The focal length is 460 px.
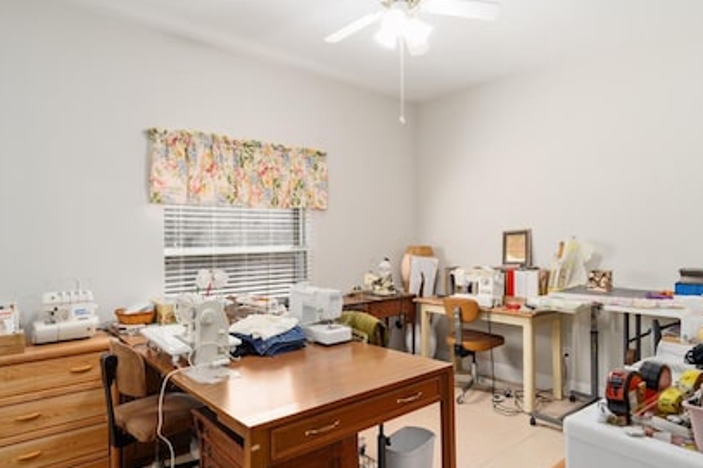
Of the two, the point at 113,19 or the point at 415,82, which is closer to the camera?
the point at 113,19

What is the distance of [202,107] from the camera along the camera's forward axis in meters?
3.62

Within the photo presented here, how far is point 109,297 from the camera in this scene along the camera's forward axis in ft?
10.5

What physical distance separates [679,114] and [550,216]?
1.20 m

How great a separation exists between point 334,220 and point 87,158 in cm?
206

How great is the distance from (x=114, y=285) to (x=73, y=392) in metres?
0.81

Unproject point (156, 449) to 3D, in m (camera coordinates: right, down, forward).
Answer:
(-1.19, 1.33, 2.86)

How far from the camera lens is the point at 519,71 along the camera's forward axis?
4.19 m

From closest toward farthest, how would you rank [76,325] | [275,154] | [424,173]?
[76,325], [275,154], [424,173]

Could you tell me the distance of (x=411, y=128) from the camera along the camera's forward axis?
512cm

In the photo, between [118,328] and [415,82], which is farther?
[415,82]

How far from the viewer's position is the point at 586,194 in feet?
12.4

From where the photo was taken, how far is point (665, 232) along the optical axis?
3.36 m

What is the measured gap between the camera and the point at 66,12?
3.10m

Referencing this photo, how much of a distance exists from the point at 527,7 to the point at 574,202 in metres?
1.65

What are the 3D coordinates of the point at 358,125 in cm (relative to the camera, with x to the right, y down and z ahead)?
(8, -107, 463)

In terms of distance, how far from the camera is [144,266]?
131 inches

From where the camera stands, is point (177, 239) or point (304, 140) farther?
point (304, 140)

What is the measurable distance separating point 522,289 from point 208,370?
280 centimetres

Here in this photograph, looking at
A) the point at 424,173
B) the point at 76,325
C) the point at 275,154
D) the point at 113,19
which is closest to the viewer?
the point at 76,325

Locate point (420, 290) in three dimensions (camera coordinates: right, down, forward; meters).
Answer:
(0.71, 0.58, 4.65)

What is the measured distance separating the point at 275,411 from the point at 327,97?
339 cm

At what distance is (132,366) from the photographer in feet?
7.09
